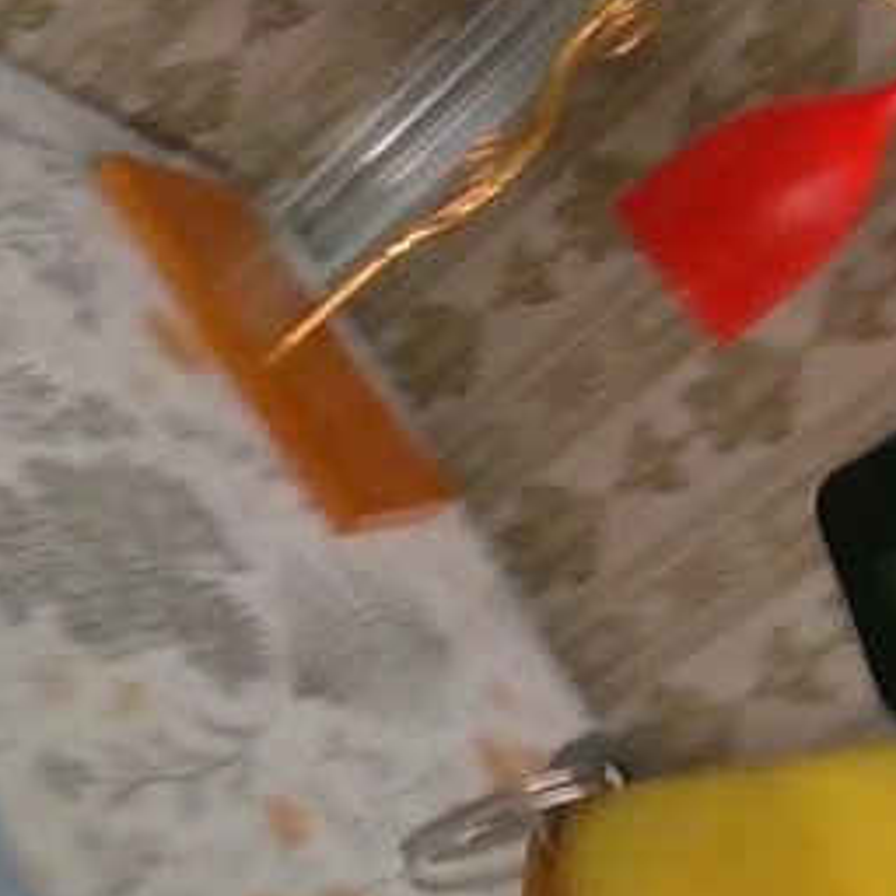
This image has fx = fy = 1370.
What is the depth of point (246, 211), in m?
0.729
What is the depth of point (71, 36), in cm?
67.0
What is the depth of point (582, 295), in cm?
79.9
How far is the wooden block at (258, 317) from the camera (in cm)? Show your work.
True size: about 21.5 cm
Edge pixels: (150, 162), (401, 520)
Apparent size = sqrt((401 - 150)^2 + (520 - 162)^2) = 437 px
Depth = focal length * true size / apparent size = 1370 * 21.5 / 437 = 67.4 cm
